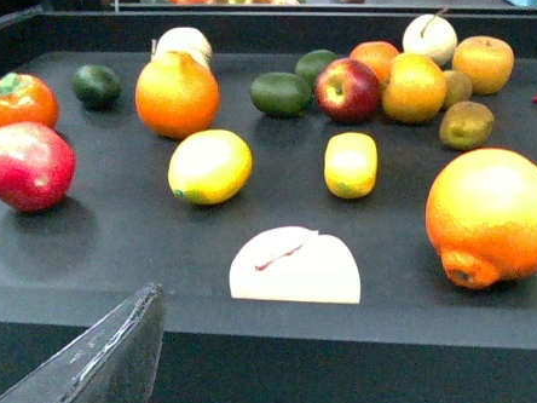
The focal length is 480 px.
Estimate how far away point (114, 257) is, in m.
0.396
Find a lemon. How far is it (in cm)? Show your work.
Location: (212, 165)
Endpoints: (168, 167), (252, 167)
Size in pixels = 252 − 168 = 84 px
Actual size ≈ 7.8 cm
Depth = focal length × actual size / size in pixels = 480 × 7.8 / 84 = 44.6 cm
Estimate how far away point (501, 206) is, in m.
0.313
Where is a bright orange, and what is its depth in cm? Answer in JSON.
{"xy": [494, 207], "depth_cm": 31.4}
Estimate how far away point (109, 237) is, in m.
0.419
